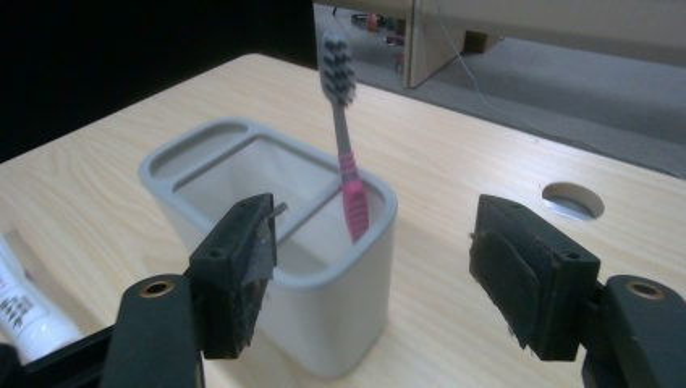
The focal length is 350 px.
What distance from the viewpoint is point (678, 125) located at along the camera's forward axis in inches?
55.96

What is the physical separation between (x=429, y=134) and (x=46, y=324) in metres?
0.38

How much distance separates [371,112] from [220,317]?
1.322 ft

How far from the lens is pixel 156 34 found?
82.0cm

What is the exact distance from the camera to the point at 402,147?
1.279ft

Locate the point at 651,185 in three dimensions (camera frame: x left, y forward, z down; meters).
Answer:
(-0.291, 0.328, -0.008)

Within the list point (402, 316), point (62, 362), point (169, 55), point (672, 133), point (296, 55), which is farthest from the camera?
point (672, 133)

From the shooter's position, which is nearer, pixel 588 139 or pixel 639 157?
pixel 639 157

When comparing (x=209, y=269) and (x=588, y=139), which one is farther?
(x=588, y=139)

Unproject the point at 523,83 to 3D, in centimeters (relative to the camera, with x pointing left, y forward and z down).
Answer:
(-90.7, 175.3, -55.4)

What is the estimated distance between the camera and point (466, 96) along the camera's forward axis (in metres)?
1.69

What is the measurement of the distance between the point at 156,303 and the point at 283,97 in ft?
1.49

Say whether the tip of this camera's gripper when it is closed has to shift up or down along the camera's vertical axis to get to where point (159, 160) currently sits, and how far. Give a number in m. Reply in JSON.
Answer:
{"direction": "up", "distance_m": 0.026}

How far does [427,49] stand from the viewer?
1.71m

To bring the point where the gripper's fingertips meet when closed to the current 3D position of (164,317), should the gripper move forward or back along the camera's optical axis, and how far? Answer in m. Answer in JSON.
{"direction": "back", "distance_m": 0.056}

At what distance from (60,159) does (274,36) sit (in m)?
0.89

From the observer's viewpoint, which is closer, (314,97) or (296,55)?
(314,97)

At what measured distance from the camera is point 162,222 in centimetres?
33.0

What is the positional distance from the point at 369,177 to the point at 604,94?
1.94 m

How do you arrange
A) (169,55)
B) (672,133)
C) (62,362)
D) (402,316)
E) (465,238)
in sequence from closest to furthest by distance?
(62,362) < (402,316) < (465,238) < (169,55) < (672,133)

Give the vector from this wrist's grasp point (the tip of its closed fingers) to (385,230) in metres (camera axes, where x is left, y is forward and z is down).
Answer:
(-0.011, 0.050, 0.010)

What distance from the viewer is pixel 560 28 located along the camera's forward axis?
1.27 metres

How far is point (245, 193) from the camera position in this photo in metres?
0.26

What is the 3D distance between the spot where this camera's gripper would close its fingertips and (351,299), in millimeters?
72

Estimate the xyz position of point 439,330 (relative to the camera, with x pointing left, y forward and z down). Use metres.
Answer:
(-0.066, 0.241, 0.094)

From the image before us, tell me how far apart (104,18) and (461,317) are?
870 millimetres

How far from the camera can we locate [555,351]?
72 millimetres
